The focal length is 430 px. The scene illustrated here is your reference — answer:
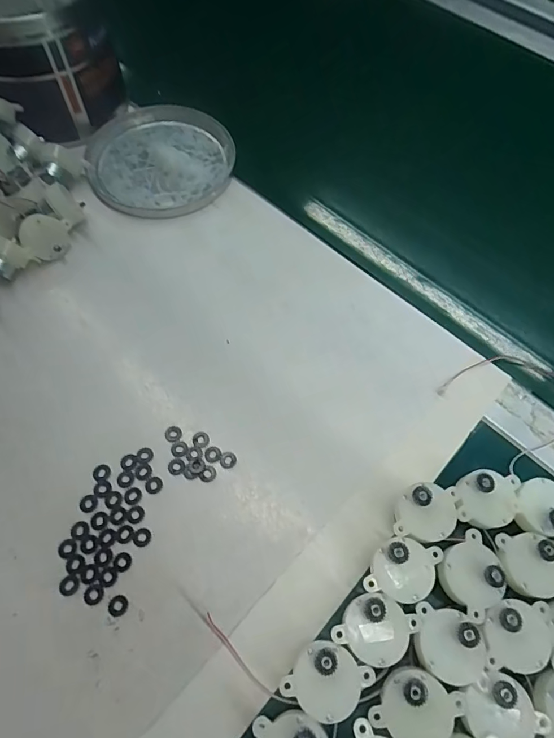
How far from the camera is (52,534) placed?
254 mm

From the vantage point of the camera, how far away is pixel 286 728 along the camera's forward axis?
201 millimetres

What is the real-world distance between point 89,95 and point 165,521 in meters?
0.356

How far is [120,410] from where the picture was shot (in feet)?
0.962

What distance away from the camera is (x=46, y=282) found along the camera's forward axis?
335mm

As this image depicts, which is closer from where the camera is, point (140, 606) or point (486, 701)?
point (486, 701)

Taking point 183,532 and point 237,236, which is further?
point 237,236

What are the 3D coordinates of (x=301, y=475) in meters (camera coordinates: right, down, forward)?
(0.016, 0.068, 0.278)

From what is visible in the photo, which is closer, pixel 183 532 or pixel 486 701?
pixel 486 701

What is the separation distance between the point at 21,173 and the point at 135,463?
0.249 meters

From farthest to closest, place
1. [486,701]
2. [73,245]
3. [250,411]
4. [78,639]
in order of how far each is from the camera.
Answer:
1. [73,245]
2. [250,411]
3. [78,639]
4. [486,701]

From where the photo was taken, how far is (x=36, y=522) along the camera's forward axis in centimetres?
25.5

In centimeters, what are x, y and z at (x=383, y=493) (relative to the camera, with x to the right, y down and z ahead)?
(6.6, 7.8, 27.1)

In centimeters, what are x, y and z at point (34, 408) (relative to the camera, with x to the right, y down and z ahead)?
(-16.4, 2.7, 29.4)

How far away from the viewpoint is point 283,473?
0.910ft

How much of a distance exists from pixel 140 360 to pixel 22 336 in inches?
3.51

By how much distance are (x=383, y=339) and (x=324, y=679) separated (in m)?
0.210

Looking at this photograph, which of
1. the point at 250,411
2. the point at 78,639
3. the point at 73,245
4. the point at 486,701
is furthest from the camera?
the point at 73,245

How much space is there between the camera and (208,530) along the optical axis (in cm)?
25.9

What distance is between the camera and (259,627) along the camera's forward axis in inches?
9.34

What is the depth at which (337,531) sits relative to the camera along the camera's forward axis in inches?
10.29

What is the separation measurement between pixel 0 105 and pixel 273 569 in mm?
403

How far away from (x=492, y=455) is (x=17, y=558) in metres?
0.297
